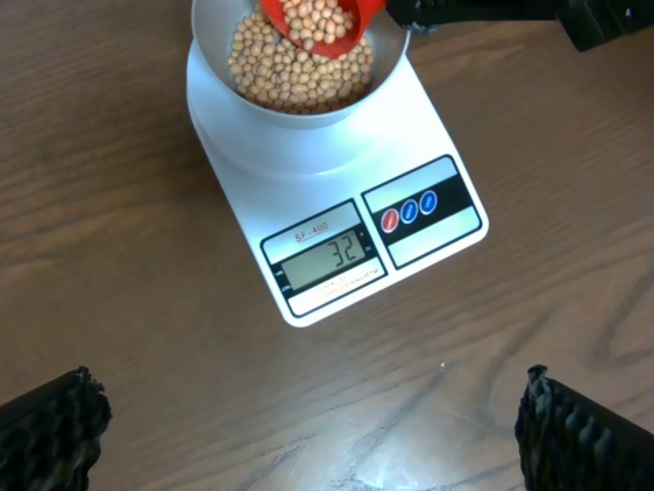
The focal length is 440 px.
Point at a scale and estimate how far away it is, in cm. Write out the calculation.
Position in the image: (271, 162)
Opposite edges: (225, 196), (427, 97)
Apparent size = √((427 − 225)² + (196 − 97)²) = 225 px
Physical size ≈ 15.2 cm
Depth = focal length × physical size ÷ apparent size = 440 × 15.2 ÷ 225 = 29.7 cm
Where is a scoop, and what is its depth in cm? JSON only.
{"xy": [315, 25], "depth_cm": 24.2}
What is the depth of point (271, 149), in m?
0.275
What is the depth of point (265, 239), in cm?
28.4
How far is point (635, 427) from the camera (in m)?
0.072
